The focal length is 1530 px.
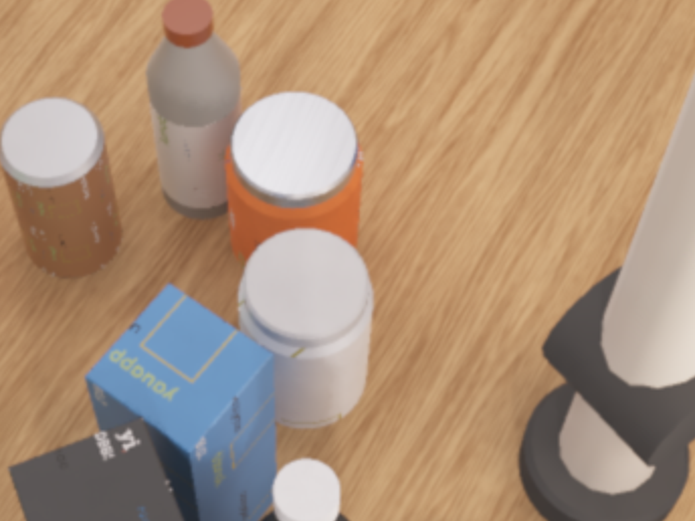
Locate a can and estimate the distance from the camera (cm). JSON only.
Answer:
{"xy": [61, 186], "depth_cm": 90.5}

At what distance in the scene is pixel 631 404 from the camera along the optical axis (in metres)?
0.79

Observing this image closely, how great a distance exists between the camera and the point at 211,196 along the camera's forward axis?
1009 mm

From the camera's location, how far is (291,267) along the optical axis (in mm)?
872

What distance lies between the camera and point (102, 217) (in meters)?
0.96
